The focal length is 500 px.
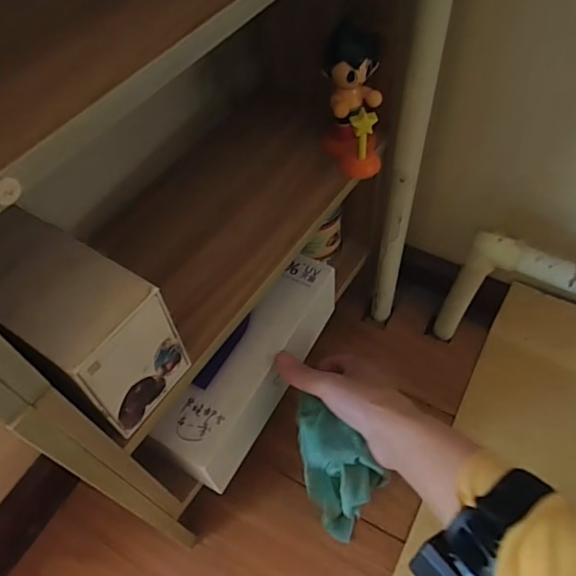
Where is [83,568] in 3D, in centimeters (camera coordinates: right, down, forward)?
(-19.8, 27.1, 48.6)

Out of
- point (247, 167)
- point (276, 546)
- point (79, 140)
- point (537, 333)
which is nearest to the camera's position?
point (79, 140)

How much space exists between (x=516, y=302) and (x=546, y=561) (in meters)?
0.37

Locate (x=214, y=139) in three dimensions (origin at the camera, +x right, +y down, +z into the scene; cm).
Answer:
(-6.7, -13.6, 46.3)

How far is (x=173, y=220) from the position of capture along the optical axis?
0.40 m

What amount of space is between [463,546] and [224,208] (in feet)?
0.94

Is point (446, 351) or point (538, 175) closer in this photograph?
point (538, 175)

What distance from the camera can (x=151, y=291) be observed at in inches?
10.34

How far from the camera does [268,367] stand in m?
0.41

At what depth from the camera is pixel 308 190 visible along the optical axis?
413 millimetres

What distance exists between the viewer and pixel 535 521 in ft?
0.86

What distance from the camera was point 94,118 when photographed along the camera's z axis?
0.19m

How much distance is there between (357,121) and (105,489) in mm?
309

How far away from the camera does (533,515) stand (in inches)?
10.39

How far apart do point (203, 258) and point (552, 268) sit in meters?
0.31

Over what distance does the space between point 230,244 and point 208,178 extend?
0.249 feet

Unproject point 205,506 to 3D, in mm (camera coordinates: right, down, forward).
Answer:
(-85, 226, 520)

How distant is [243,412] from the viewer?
1.304 ft

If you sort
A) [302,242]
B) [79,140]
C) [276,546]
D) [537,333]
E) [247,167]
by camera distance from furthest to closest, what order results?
[537,333], [276,546], [247,167], [302,242], [79,140]

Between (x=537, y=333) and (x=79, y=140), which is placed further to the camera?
(x=537, y=333)

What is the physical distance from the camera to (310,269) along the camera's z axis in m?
0.47

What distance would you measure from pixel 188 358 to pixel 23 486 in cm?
27.5

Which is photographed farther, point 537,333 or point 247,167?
point 537,333
